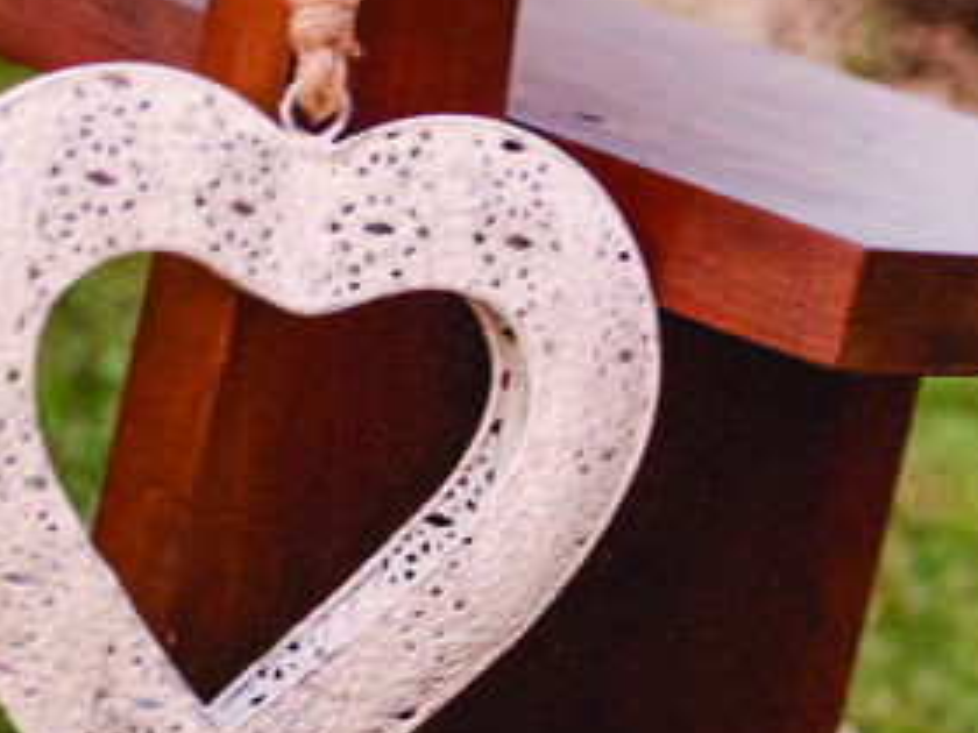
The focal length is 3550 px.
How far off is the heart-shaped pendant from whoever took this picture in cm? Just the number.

92.2

